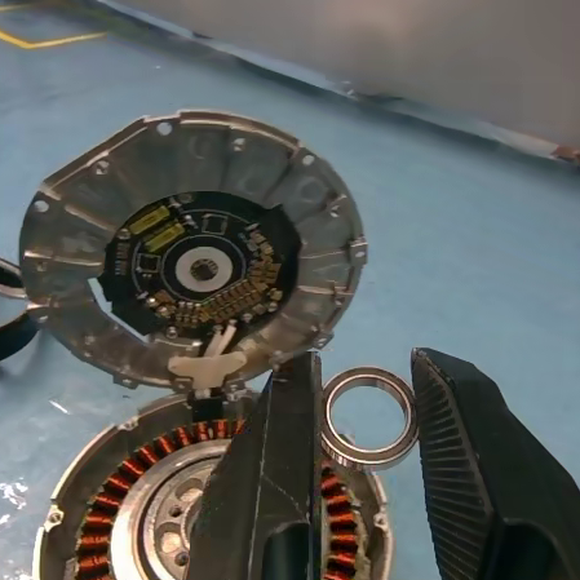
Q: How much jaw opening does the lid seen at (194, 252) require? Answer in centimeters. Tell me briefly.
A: From the image, the width of the lid seen at (194, 252) is estimated at 9.2 centimeters.
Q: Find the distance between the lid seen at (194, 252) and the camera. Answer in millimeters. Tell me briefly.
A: In this image, the depth of the lid seen at (194, 252) is roughly 145 millimeters.
